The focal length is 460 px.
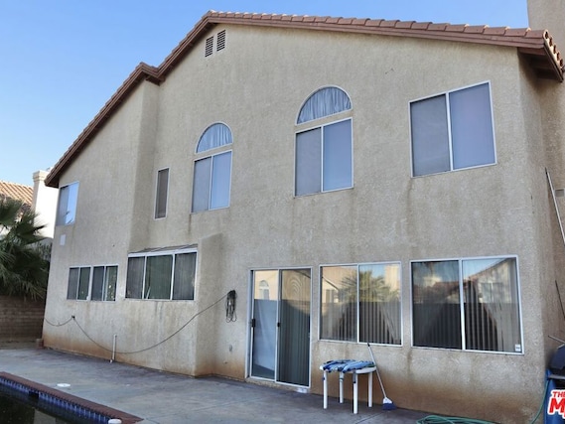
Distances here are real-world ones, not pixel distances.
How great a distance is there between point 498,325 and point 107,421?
6.16 m

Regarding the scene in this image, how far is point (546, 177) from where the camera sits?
770cm

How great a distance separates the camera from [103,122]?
15418mm

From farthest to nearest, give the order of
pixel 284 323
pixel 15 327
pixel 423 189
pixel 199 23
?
pixel 15 327 → pixel 199 23 → pixel 284 323 → pixel 423 189

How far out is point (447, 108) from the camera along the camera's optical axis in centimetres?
796

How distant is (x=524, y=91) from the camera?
735 centimetres

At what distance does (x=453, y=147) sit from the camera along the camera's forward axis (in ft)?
25.7

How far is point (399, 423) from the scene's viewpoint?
6.76m

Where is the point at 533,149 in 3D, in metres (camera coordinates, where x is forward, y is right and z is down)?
(7.33, 3.98, -0.99)

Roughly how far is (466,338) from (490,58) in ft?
14.8

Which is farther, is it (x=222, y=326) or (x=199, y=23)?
(x=199, y=23)

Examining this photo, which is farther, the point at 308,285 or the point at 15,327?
the point at 15,327

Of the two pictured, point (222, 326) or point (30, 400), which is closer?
point (30, 400)

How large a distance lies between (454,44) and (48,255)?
1664 centimetres

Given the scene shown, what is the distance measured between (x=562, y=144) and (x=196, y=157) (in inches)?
337

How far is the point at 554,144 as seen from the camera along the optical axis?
25.9 feet

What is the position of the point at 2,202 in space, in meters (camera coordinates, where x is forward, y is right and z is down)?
(16.03, -9.83, -0.35)

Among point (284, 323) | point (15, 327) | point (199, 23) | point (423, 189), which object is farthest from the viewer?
point (15, 327)

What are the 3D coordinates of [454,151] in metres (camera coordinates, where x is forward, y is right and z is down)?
(7.80, 2.90, -1.02)

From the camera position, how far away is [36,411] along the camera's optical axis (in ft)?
27.0

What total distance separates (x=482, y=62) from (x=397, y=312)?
442 cm

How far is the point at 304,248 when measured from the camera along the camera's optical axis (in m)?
9.47

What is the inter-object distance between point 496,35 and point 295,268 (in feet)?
18.2
